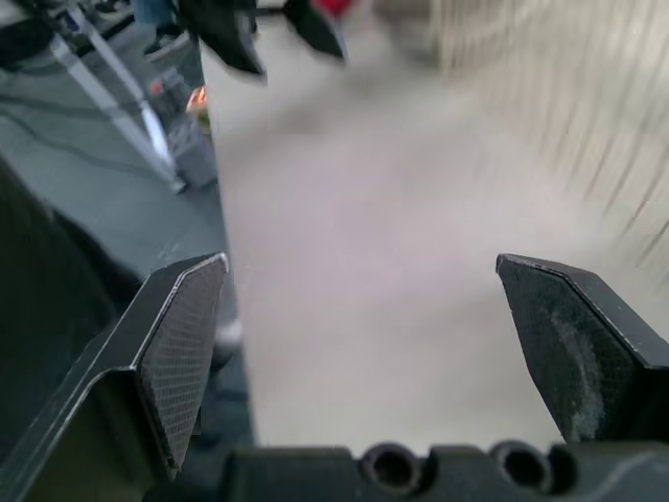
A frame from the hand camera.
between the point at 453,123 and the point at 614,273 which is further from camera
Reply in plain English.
In this photo, of the point at 453,123 and the point at 614,273, the more distant one is the point at 453,123.
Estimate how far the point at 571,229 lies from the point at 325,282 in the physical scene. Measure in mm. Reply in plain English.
Between the point at 325,282 and the point at 571,229, the distance is 144mm.
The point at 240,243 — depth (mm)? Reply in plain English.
Seen from the camera, the point at 240,243 lies at a depth of 299mm.
